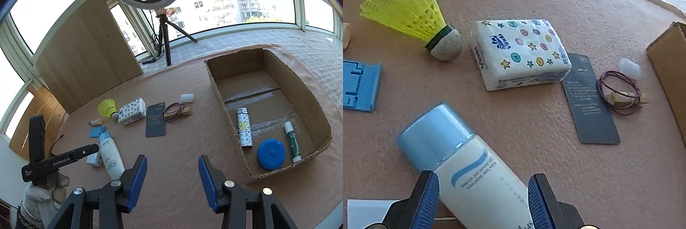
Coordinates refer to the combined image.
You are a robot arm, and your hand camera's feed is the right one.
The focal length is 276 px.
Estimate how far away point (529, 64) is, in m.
0.203
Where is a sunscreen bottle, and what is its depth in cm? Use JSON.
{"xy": [482, 192], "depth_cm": 14.8}
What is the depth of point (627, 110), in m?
0.261
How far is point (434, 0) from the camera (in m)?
0.194
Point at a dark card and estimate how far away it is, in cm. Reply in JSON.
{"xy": [592, 106], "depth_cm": 24.5}
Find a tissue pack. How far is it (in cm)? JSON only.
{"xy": [520, 54], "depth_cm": 20.4}
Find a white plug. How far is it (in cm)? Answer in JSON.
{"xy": [375, 215], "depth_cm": 12.9}
